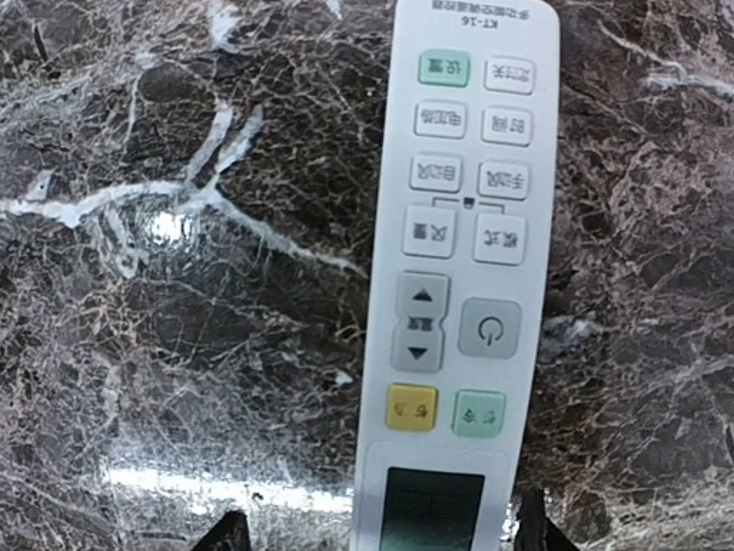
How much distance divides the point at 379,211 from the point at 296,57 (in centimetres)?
5.1

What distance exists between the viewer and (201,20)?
4.64 inches

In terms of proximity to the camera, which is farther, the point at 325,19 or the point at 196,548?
the point at 325,19

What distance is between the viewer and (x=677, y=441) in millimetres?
110

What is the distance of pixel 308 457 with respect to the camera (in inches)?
4.82

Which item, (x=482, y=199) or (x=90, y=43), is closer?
(x=482, y=199)

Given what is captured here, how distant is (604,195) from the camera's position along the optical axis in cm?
10.9

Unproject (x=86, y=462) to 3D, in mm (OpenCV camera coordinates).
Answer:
(-90, 59, 132)

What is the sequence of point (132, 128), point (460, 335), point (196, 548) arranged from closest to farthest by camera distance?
1. point (196, 548)
2. point (460, 335)
3. point (132, 128)

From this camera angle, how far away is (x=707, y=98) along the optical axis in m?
0.103

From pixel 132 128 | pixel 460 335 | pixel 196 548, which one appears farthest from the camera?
pixel 132 128

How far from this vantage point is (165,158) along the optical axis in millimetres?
121

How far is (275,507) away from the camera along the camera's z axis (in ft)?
0.409

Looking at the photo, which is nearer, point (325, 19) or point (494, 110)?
point (494, 110)

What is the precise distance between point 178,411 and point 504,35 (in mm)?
124

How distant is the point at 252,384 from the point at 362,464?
0.038 metres

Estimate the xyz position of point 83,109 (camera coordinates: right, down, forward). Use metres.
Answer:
(-0.084, -0.050, 0.124)

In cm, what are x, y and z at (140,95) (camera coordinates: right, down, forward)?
(-6.3, -5.0, 12.1)

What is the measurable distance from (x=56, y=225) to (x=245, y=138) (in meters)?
0.066

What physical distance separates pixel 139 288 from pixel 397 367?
0.247 feet

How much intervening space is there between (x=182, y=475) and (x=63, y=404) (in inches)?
1.81

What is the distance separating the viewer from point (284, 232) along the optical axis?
0.119m

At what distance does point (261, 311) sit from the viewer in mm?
121
